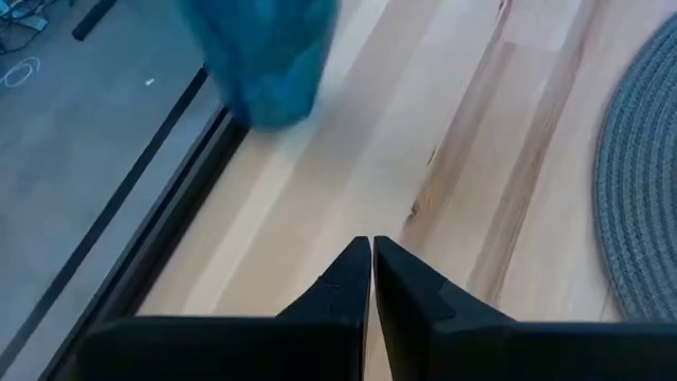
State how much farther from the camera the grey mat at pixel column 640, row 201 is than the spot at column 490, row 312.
My estimate is 10.6 cm.
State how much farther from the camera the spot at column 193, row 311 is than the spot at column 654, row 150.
My estimate is 4.6 cm.
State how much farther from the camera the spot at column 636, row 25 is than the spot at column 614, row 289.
My estimate is 4.4 cm.
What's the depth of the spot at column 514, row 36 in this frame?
Its depth is about 22.4 cm.
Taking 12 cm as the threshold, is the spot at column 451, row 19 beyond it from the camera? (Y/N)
Y
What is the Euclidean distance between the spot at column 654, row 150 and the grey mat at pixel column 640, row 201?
Just about 3.0 cm.
